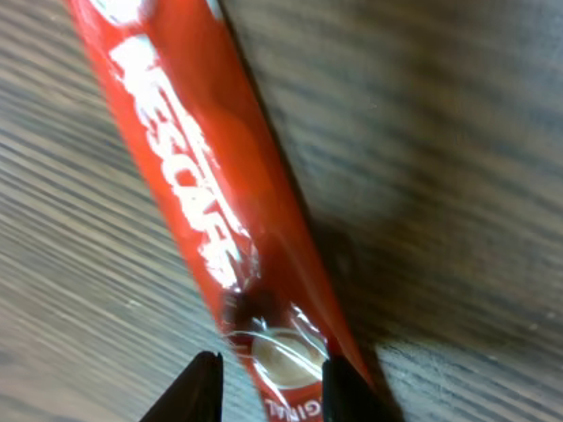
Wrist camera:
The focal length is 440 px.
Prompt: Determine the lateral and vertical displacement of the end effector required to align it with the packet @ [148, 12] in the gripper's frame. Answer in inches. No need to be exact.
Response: left by 1 in / up by 3 in

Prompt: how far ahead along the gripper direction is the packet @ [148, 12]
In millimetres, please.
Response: about 18 mm

